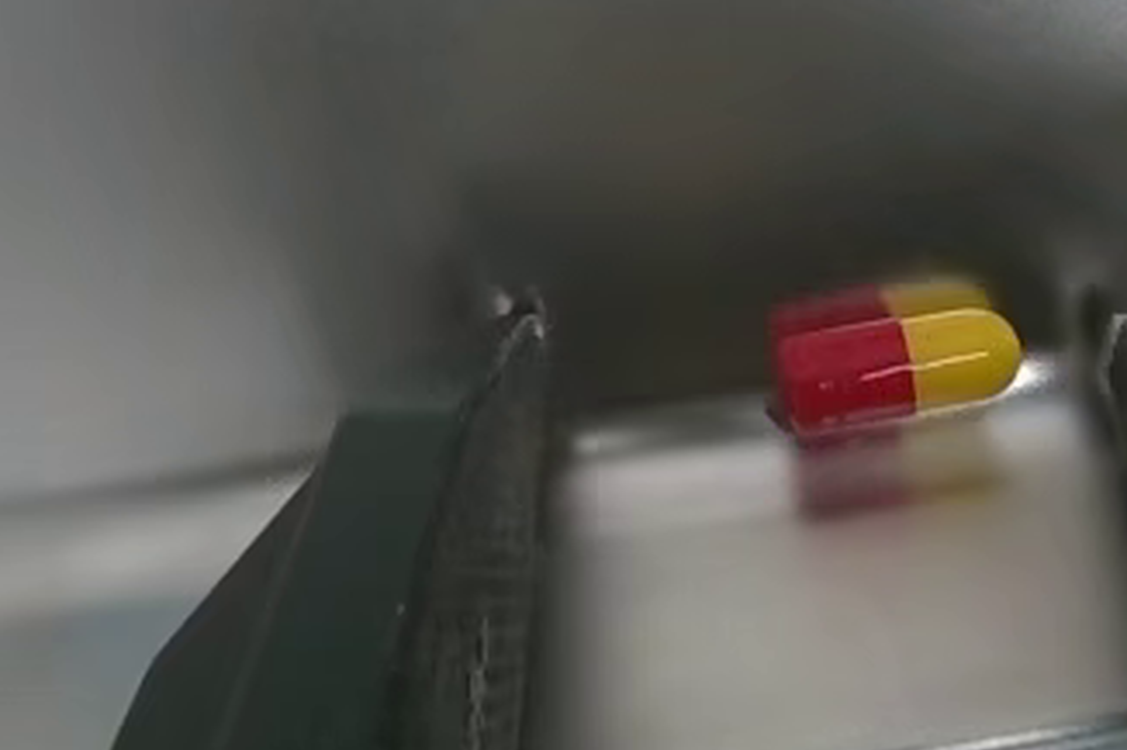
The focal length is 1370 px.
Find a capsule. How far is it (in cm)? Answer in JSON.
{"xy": [883, 368], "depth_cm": 10.3}
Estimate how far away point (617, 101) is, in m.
0.101
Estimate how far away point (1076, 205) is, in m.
0.104
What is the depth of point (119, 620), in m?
0.103
